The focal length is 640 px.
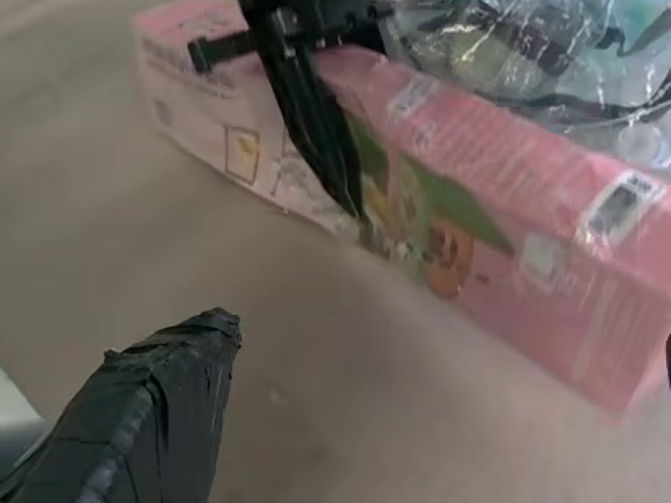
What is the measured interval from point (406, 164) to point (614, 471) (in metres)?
0.135

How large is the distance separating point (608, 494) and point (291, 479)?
0.114 metres

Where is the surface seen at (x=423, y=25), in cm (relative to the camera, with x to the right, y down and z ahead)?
(4.0, -10.3, 29.4)

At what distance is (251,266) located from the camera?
0.280 m

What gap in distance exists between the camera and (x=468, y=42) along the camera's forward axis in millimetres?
290

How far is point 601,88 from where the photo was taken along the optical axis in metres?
0.289

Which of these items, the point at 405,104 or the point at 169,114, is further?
the point at 169,114

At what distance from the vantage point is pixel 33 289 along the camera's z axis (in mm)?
278

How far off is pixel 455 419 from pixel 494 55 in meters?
0.164

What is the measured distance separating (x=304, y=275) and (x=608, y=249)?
13.2cm

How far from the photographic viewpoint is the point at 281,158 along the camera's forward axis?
0.271 meters

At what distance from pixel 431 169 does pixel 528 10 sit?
11.3cm

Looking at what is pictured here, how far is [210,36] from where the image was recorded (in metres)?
0.285

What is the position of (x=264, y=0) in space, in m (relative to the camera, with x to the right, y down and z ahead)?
(-0.024, -0.085, 0.223)

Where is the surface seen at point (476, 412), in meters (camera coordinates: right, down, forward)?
(0.054, 0.062, 0.236)

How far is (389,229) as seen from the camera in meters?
0.256

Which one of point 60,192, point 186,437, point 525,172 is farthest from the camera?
point 60,192

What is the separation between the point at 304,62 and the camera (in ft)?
0.759

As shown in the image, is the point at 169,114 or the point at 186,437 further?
the point at 169,114

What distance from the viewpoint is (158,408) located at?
72 mm

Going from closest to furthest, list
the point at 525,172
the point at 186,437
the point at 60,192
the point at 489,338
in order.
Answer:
the point at 186,437, the point at 525,172, the point at 489,338, the point at 60,192

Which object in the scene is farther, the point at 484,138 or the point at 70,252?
the point at 70,252

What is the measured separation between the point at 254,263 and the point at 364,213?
0.180 feet
